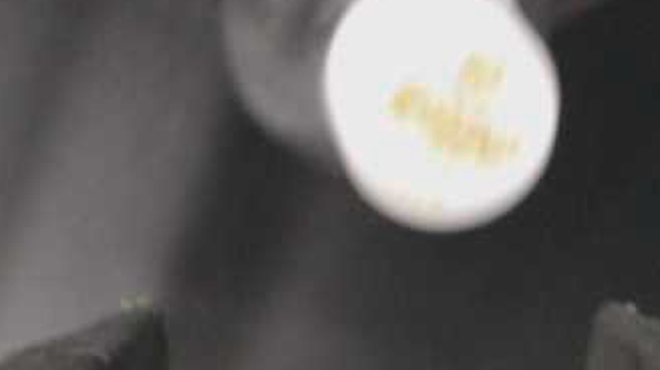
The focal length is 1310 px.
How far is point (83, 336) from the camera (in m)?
0.14
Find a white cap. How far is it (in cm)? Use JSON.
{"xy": [443, 95], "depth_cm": 18.0}
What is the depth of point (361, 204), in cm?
38.7
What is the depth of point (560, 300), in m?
0.40
